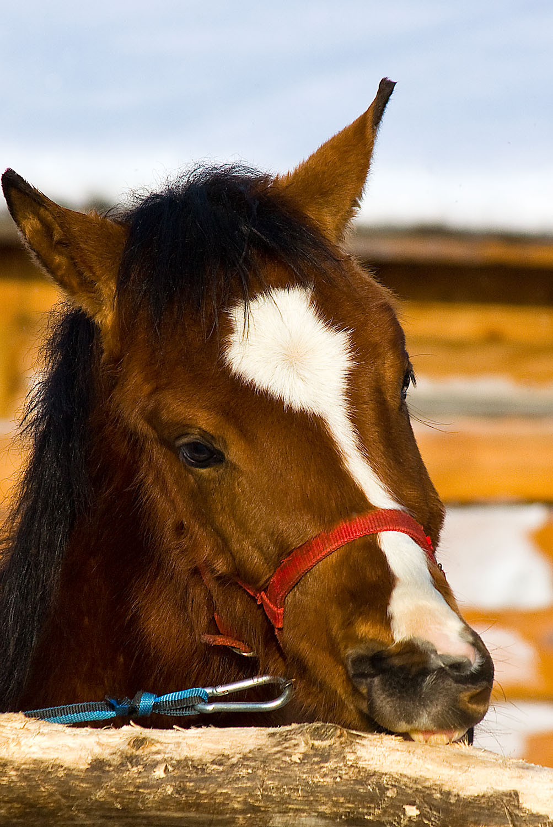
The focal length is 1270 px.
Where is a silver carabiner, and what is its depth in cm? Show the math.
Location: (245, 703)
Opposite edges: (194, 705), (291, 689)
Apparent size = √((291 − 194)² + (705 − 689)²) = 98 px
True size ≈ 8.5 cm
Distance = focal length × true size ÷ apparent size = 1270 × 8.5 ÷ 98 = 110.2 cm
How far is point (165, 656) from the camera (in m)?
1.197
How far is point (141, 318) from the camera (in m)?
1.198
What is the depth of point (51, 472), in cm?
123.0
